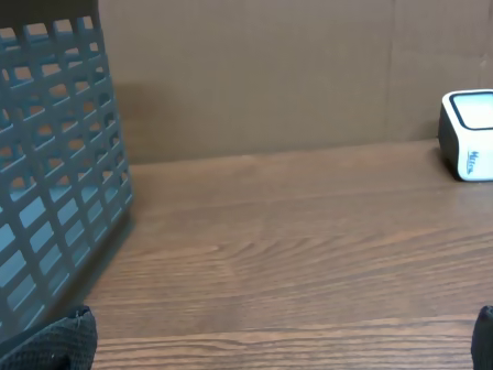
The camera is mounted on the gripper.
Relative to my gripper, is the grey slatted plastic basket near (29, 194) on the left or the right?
Left.

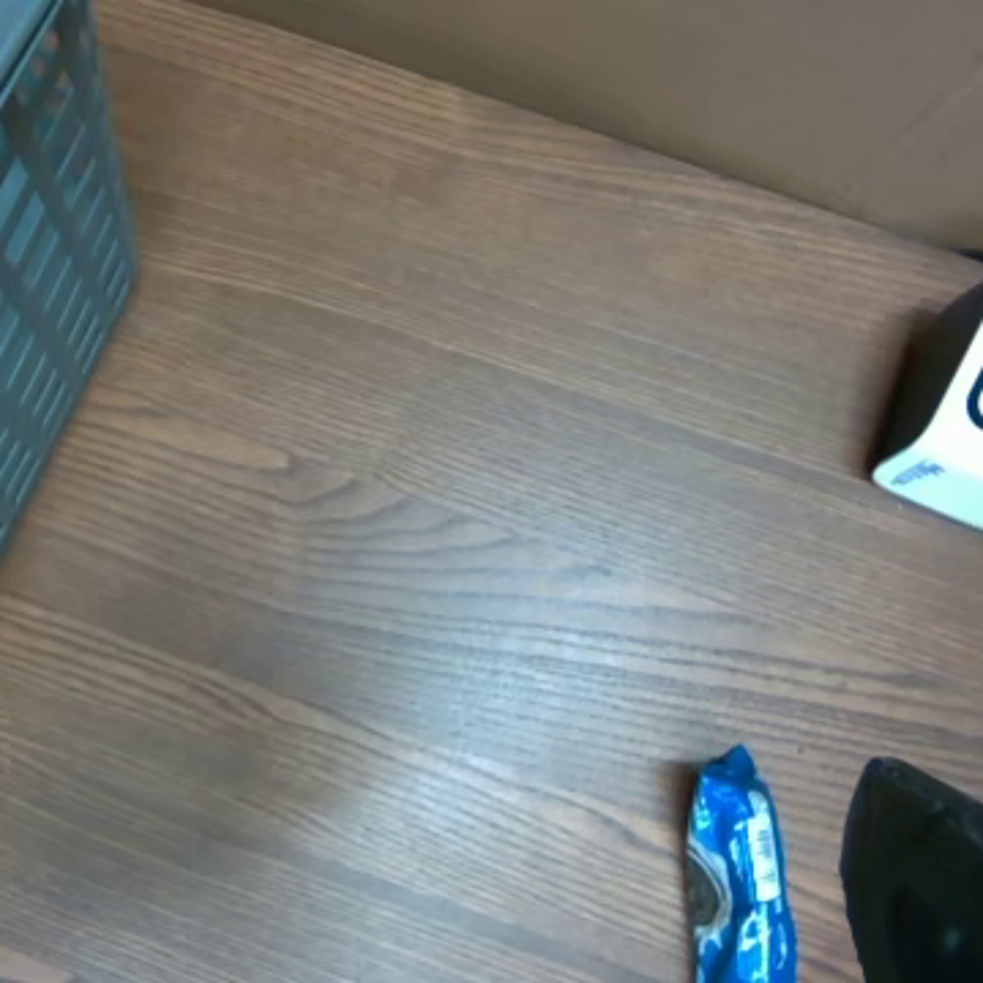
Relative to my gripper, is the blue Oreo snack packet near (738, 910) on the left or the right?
Right.

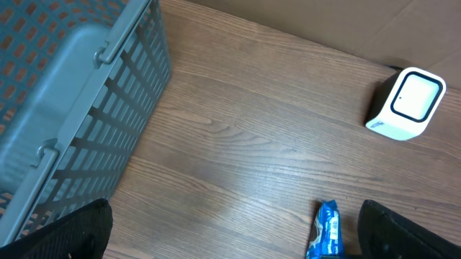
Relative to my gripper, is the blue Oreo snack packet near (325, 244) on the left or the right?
Right.

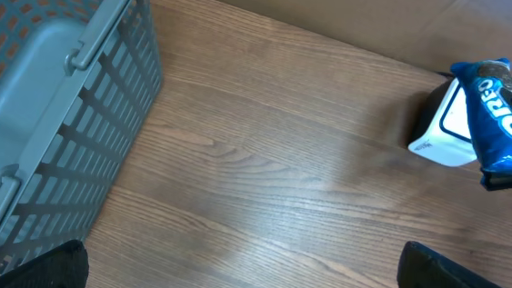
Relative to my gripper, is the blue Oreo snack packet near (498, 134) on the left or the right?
Right.

